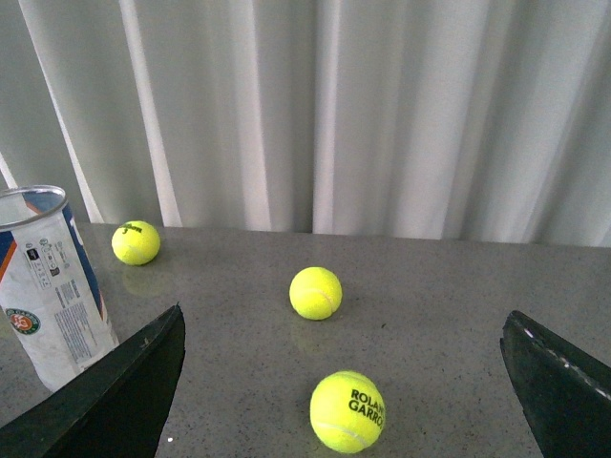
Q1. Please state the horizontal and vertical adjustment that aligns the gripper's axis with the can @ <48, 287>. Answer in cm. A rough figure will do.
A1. 23 cm left and 13 cm down

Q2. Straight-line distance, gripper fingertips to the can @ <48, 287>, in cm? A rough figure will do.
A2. around 31 cm

